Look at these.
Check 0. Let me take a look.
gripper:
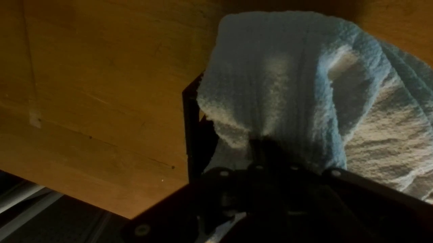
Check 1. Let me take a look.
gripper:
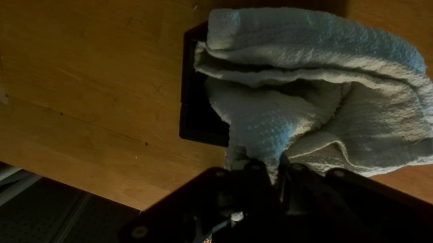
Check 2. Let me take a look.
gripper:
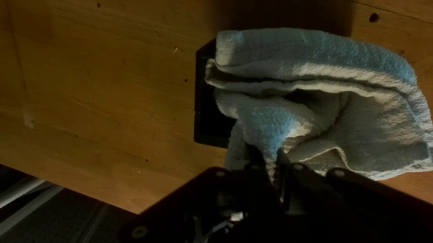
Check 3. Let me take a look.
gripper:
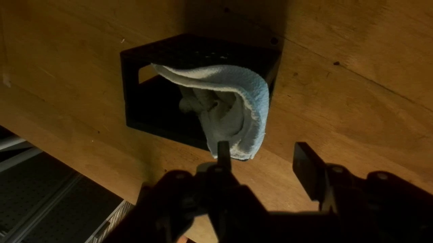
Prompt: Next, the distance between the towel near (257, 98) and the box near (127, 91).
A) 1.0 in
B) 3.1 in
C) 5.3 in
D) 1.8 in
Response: C

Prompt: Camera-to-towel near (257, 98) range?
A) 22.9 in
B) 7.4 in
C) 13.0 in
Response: B

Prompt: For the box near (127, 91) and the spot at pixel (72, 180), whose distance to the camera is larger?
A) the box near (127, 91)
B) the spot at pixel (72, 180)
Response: B

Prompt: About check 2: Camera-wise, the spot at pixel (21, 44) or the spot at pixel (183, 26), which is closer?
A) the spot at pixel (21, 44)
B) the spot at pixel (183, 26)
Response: B

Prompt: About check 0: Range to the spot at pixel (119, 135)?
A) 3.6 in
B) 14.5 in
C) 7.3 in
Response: B

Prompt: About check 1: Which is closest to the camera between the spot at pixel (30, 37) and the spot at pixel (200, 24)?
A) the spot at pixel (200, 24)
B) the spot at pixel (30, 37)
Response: A

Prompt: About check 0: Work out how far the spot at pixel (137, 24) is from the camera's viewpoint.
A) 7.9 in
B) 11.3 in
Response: B

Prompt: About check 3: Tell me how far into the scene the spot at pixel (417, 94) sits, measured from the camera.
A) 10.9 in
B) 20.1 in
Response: A

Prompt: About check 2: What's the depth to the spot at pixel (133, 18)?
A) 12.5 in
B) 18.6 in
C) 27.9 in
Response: A

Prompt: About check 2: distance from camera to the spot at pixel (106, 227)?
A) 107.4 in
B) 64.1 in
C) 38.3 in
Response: C

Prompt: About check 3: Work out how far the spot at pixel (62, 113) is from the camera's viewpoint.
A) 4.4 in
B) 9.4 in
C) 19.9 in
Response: C

